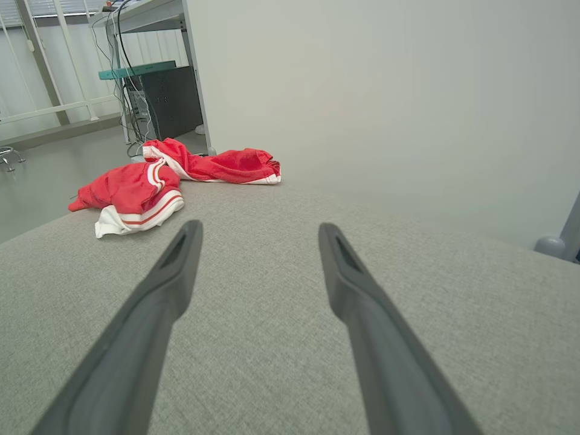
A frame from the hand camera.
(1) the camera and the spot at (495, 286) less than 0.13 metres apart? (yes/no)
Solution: no
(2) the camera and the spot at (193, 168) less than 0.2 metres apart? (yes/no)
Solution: no
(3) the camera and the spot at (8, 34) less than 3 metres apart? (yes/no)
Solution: yes
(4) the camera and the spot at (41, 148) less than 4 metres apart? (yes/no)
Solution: yes
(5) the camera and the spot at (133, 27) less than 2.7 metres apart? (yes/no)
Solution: yes
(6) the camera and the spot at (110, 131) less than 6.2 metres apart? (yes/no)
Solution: yes
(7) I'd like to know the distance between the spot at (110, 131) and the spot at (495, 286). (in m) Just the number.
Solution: 2.95
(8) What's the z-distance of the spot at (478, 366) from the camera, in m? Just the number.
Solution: 0.20
